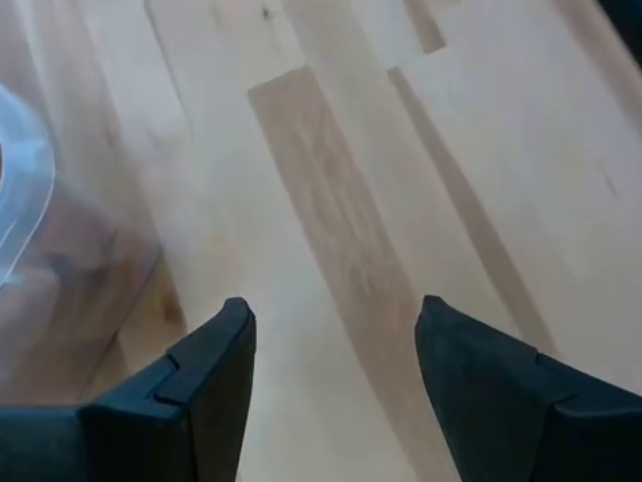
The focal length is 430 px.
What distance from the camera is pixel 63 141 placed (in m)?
0.289

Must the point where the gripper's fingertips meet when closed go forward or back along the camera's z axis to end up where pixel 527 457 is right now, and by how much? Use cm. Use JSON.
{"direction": "back", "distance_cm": 4.5}

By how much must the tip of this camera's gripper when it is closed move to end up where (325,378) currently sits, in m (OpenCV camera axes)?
(-0.001, 0.060, 0.145)

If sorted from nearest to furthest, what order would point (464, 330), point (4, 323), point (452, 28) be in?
point (464, 330), point (4, 323), point (452, 28)

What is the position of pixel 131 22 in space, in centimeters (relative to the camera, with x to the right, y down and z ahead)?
(-13.7, -15.8, 30.4)

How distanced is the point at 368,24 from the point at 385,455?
10.77 inches

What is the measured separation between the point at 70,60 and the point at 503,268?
32.5 cm

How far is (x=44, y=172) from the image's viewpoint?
12.9cm

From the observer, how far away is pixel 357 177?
0.277 m

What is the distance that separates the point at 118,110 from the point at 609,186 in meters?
0.320

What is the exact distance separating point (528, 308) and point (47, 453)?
267 mm

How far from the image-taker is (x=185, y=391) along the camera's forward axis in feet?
0.198

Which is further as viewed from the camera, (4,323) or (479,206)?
(479,206)

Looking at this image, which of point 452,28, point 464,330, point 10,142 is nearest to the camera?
point 464,330

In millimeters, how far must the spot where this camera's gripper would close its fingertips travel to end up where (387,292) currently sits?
158

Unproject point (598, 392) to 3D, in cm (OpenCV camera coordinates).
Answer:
(3.9, 2.1, 6.3)

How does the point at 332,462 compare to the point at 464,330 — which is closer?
the point at 464,330

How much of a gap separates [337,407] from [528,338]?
0.385 feet

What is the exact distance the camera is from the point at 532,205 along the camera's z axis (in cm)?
27.0

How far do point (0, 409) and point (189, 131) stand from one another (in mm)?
275

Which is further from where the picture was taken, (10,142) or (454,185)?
(454,185)

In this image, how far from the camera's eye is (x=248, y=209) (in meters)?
0.276

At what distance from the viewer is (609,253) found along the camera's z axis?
0.263m

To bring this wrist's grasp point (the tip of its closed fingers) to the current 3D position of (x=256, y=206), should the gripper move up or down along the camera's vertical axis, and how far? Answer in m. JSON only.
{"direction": "up", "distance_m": 0.042}

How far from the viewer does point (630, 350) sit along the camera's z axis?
0.828ft

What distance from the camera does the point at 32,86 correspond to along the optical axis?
0.297 m

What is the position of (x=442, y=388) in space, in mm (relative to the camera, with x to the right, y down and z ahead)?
(25, 31, 92)
